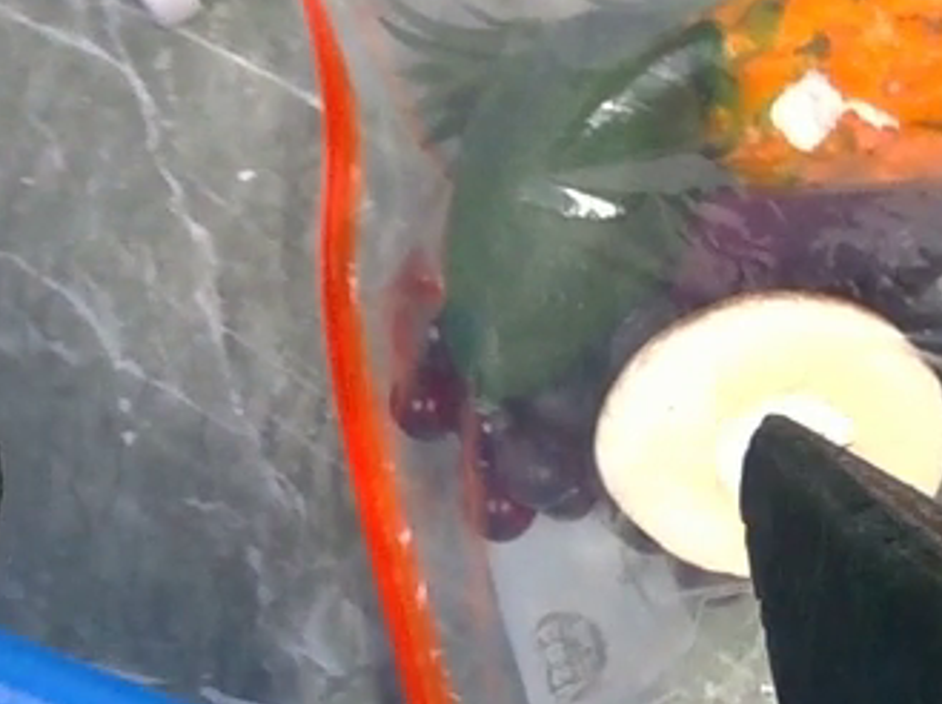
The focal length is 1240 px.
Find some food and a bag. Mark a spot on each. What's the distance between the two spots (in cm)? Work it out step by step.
Food: pixel (777, 353), depth ≈ 26.9 cm
Bag: pixel (700, 210), depth ≈ 28.8 cm
Gap in the image plane ≈ 3.5 cm
Depth gap = 28.8 - 26.9 = 1.9 cm
Straight-line distance = √(gap in the image plane² + depth gap²) = √(3.5² + 1.9²) = 4.0 cm
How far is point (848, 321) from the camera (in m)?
0.266
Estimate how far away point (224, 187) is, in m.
0.411
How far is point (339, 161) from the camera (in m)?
0.401
